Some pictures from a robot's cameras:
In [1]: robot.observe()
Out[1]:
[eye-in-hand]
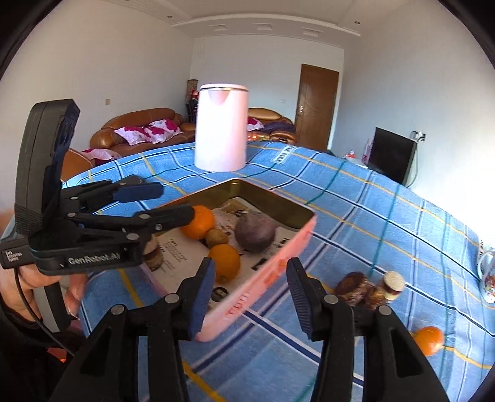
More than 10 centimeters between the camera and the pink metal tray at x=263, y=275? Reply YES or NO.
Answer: YES
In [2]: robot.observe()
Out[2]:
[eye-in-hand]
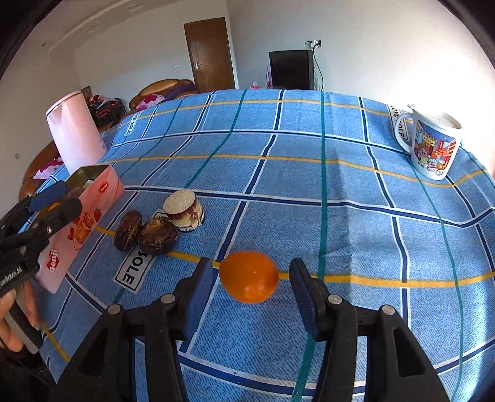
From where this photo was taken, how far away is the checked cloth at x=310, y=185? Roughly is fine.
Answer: about 19 centimeters
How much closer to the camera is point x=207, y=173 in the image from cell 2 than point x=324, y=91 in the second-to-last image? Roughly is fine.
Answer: 317 centimeters
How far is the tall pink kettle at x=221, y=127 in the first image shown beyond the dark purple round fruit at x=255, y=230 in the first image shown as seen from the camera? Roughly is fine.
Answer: about 20 centimeters
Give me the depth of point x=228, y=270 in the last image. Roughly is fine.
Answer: about 11 centimeters
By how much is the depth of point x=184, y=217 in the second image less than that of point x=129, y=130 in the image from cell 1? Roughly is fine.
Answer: 169 centimeters
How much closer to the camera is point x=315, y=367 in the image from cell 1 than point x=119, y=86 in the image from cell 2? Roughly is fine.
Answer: 250 centimeters
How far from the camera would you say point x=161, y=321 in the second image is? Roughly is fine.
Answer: about 6 centimeters
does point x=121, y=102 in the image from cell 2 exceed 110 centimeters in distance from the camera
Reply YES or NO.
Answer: YES
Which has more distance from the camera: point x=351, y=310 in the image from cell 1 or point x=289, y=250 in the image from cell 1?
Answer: point x=289, y=250 in the image from cell 1
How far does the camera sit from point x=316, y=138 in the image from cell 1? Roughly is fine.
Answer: about 400 centimeters
